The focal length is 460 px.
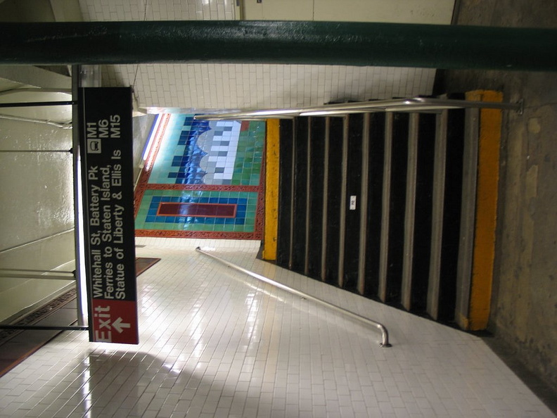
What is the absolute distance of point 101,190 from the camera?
336 centimetres

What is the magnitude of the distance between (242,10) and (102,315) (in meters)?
3.21

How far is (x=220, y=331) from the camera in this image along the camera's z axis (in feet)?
13.6

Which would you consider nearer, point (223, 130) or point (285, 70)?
point (285, 70)

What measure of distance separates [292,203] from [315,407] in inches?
140

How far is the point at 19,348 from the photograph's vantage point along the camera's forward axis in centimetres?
374

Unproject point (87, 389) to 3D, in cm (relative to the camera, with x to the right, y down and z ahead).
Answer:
(-128, 121, 311)

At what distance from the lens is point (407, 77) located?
5137 millimetres

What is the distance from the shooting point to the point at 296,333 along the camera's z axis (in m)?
4.14

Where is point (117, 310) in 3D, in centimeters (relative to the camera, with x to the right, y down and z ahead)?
(-122, 77, 353)

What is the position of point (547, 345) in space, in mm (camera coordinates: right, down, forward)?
(1868, 945, 3213)

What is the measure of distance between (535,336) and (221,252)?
15.7ft

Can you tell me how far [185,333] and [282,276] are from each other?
209 centimetres

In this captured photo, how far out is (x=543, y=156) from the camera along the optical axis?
3.31 m

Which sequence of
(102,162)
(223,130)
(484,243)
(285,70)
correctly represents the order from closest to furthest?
(102,162)
(484,243)
(285,70)
(223,130)

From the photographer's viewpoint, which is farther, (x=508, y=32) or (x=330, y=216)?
(x=330, y=216)

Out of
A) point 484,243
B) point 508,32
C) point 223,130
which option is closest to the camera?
point 508,32

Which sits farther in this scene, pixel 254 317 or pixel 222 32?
pixel 254 317

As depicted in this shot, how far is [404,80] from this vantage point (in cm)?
516

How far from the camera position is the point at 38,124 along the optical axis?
4.71 metres

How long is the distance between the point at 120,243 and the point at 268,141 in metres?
3.38

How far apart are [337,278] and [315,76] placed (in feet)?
8.04

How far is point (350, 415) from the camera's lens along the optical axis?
9.29 ft
